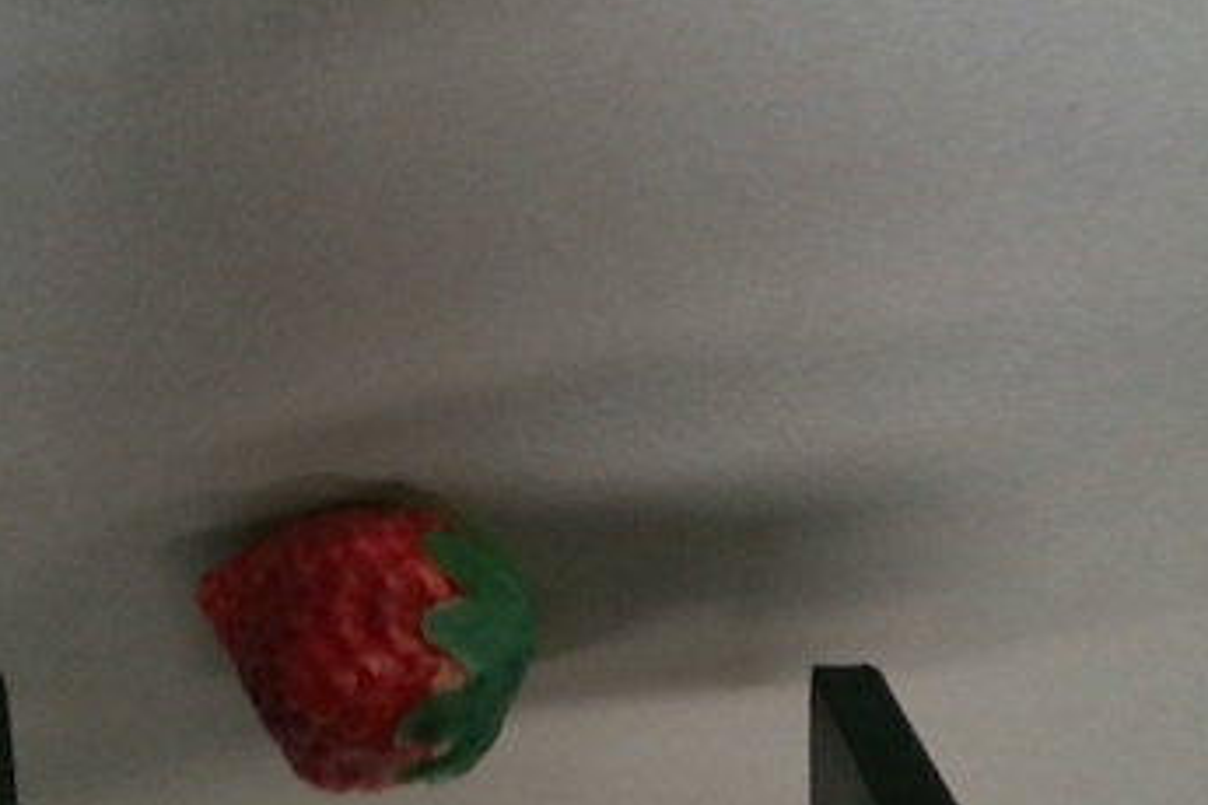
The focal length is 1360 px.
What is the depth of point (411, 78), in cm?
14.7
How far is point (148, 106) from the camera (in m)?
0.148
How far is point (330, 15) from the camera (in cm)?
14.5
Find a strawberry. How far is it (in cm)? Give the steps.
Location: (372, 624)
Edge pixels: (317, 513), (458, 775)
Span in pixels = sqrt((458 - 317)**2 + (775 - 513)**2) = 298 px
Actual span ~ 3.4 cm
Depth = focal length * actual span / span in pixels = 1360 * 3.4 / 298 = 15.5 cm
